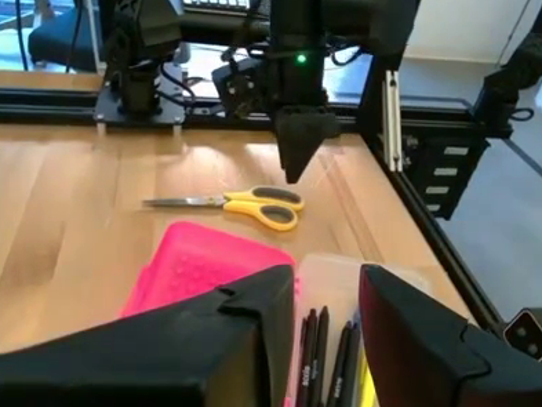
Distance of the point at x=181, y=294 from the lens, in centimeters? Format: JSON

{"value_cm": 43.1}

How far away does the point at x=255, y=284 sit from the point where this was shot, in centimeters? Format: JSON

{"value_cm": 9.2}

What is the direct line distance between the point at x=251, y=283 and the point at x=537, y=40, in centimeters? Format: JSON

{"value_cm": 78.7}

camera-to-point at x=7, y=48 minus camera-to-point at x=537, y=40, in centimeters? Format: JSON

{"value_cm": 182.0}

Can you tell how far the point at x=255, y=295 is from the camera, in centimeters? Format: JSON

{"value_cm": 8.4}

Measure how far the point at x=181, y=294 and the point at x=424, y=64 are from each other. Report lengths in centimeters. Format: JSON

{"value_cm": 350.8}

